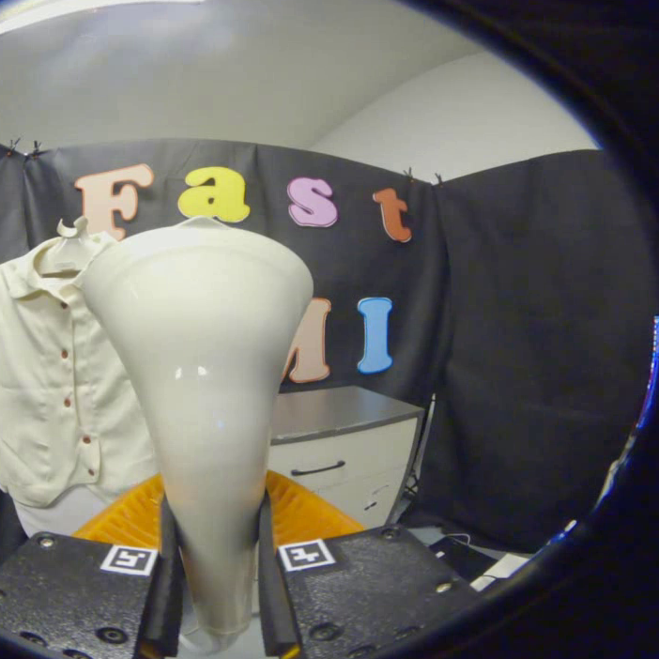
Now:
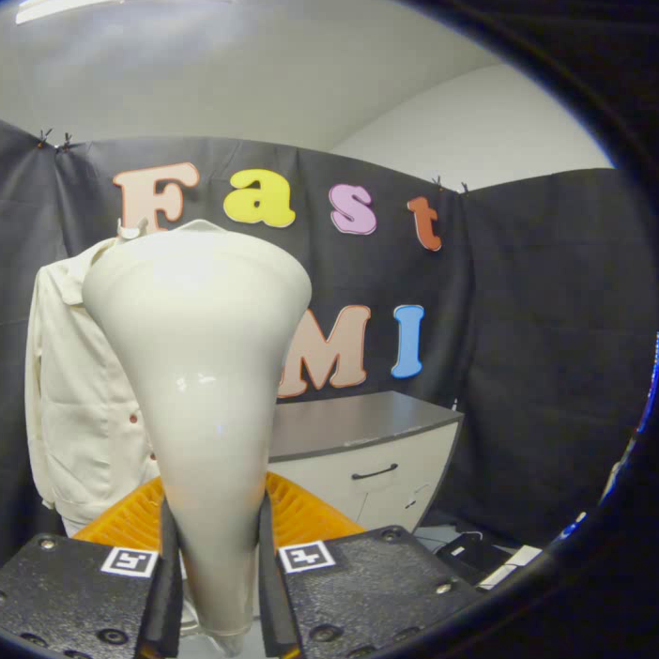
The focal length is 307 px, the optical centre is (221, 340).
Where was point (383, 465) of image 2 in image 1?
[327, 461]
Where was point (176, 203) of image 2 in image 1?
[131, 203]
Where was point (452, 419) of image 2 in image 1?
[410, 414]
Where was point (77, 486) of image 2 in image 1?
[23, 468]
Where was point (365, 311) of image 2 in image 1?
[325, 304]
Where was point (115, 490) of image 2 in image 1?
[56, 473]
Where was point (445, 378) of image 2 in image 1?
[419, 373]
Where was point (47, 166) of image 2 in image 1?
[16, 173]
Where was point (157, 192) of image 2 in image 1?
[114, 194]
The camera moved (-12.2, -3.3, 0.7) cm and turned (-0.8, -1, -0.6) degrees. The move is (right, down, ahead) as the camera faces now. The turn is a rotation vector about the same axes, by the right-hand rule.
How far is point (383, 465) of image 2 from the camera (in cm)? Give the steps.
Same point in image 1: (327, 461)
Lens distortion: too large to triangulate
Estimated depth: about 51.8 cm
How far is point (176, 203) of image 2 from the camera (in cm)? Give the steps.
Same point in image 1: (131, 203)
Lens distortion: too large to triangulate
Estimated depth: about 83.2 cm
